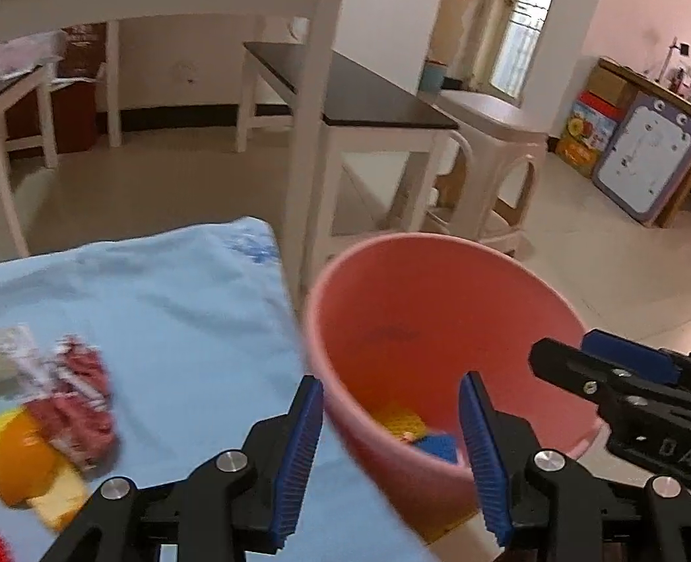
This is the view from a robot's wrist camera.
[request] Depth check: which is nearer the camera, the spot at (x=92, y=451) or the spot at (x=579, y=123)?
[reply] The spot at (x=92, y=451)
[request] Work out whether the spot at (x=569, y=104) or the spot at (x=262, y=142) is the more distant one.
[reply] The spot at (x=569, y=104)
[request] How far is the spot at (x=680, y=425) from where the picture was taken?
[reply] 0.3 feet
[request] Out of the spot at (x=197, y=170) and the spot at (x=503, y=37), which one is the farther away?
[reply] The spot at (x=503, y=37)
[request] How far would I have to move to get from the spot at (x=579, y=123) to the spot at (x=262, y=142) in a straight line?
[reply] 6.3 feet
